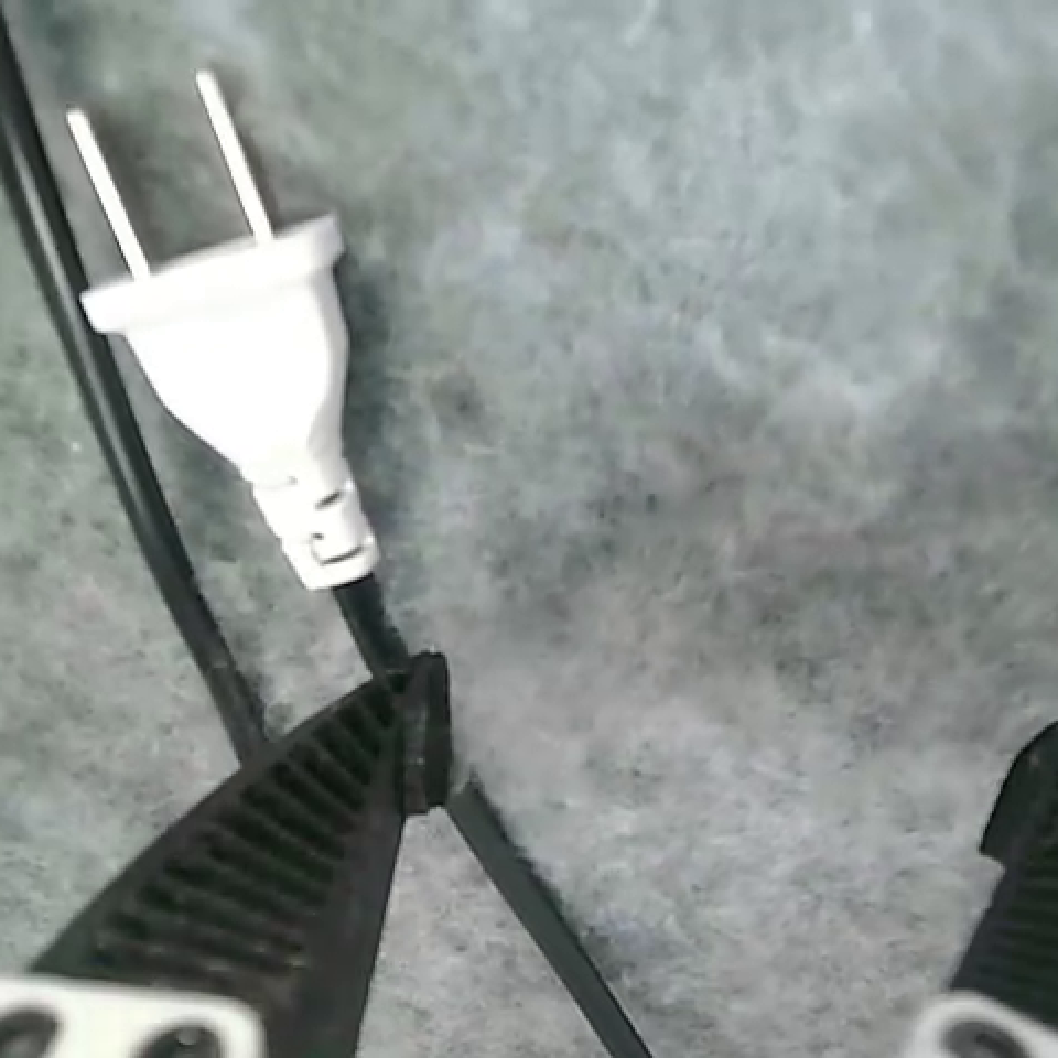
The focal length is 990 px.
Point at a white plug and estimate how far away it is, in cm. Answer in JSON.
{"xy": [236, 329], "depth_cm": 9.5}
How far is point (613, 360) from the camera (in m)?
0.11
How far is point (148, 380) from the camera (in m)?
0.11
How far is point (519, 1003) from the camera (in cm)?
15.8
